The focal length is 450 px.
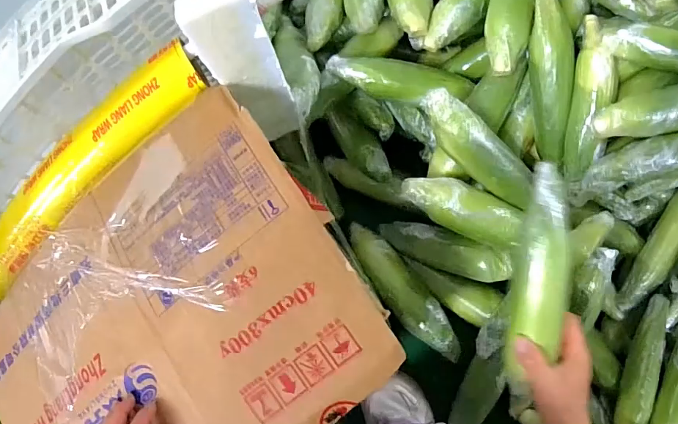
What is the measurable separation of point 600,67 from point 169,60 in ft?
1.619

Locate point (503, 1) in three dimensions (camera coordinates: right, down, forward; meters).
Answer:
(0.184, -0.270, 0.497)

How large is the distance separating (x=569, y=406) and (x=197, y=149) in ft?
1.432

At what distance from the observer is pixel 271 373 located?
0.378 meters

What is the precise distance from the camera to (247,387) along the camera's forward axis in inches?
14.81

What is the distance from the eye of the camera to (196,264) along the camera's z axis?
1.337 ft

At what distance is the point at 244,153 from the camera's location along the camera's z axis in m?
0.432

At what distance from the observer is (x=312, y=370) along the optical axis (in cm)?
37.4

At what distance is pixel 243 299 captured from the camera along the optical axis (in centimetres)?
39.3

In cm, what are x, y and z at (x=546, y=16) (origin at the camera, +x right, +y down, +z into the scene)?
(22.9, -24.5, 46.9)

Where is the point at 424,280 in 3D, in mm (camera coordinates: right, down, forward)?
(120, 96, 623)

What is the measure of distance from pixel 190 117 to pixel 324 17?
0.846ft

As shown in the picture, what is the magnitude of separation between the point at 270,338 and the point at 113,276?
0.183 m

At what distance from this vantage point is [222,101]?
17.69 inches

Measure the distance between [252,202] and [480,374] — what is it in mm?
356

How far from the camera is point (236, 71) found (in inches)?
17.61

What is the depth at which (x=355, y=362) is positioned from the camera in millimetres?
371
